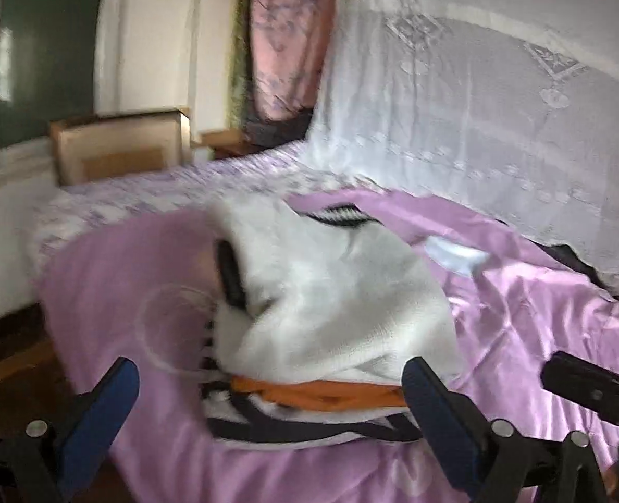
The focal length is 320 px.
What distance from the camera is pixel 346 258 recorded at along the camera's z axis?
0.870 ft

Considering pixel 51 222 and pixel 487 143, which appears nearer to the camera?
pixel 51 222

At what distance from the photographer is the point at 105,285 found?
34.0 cm

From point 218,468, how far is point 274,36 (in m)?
1.59

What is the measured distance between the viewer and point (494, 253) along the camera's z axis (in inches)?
23.90

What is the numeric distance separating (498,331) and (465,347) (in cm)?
8.0

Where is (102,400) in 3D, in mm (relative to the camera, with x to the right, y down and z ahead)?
(-59, 42, 71)

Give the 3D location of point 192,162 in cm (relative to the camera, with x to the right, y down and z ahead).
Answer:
(-56.1, -44.0, 144.6)

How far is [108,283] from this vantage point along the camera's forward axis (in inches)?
13.56

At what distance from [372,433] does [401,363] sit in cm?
10.0

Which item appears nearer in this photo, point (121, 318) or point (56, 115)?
point (121, 318)

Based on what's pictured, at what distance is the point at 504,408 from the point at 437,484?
0.472 feet

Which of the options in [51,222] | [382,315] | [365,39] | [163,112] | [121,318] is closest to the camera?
[382,315]

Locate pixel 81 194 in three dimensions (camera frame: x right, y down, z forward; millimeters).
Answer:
(-461, -126, 530)

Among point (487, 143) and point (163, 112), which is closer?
point (487, 143)

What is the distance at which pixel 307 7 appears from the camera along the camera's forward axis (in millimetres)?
1115

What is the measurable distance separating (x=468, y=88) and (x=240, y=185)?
0.72 metres

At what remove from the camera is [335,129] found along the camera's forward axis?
1.00 m

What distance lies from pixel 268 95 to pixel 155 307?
130.4 centimetres

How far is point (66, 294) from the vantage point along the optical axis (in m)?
0.33

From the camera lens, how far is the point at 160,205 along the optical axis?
22.23 inches

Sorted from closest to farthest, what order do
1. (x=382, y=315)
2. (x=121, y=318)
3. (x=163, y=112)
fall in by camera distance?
(x=382, y=315) < (x=121, y=318) < (x=163, y=112)

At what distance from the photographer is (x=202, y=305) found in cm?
34.8
